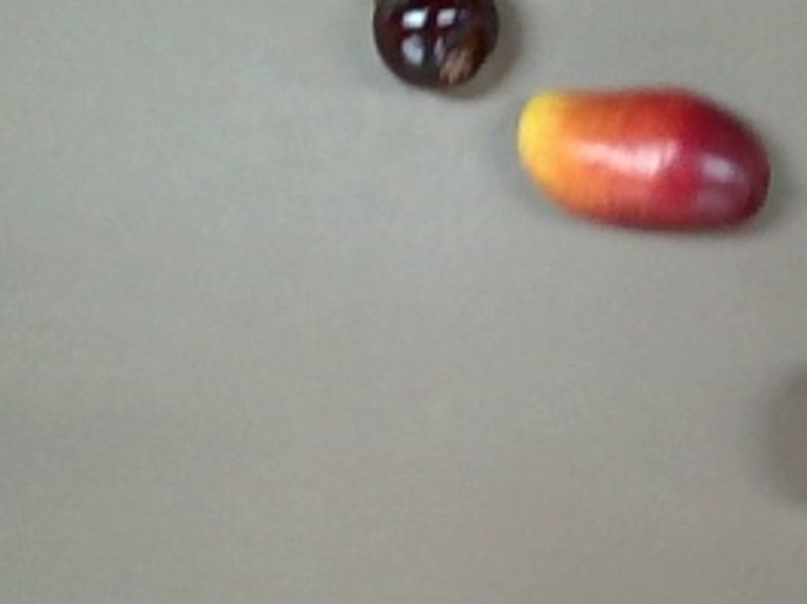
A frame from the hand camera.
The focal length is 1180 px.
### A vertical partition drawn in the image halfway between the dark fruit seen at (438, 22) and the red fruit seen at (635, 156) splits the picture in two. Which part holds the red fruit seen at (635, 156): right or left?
Right.

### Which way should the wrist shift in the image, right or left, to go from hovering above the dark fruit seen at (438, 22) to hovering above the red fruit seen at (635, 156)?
Right.

